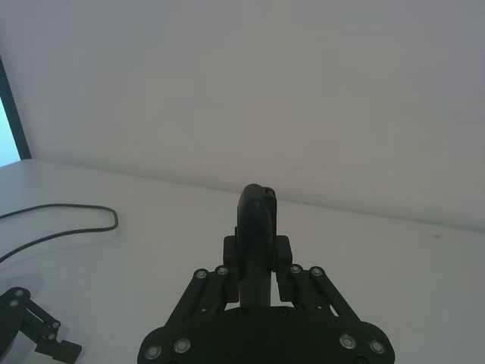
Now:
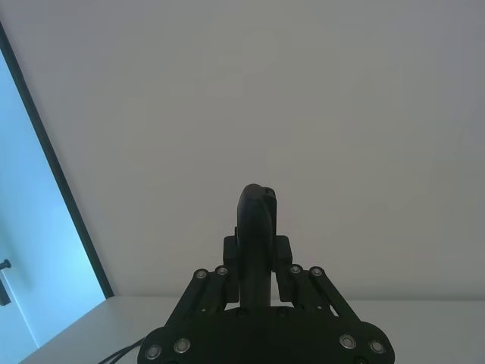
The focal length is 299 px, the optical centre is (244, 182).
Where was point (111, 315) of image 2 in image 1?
[32, 174]
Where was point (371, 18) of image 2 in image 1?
out of view
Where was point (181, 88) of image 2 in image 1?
out of view
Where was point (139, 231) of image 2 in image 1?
[78, 93]
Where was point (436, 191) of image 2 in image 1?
[384, 121]
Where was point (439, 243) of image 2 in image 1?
[368, 167]
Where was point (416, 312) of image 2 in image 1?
[332, 217]
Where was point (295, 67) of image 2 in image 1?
out of view
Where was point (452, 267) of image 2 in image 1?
[370, 189]
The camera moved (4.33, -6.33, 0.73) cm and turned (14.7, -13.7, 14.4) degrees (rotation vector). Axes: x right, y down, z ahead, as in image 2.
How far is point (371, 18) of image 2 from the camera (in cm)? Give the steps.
Match in image 1: out of view, so can't triangulate
Estimated depth ≈ 40.5 cm
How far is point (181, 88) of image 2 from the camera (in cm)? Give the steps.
Match in image 1: out of view, so can't triangulate
Estimated depth ≈ 56.0 cm
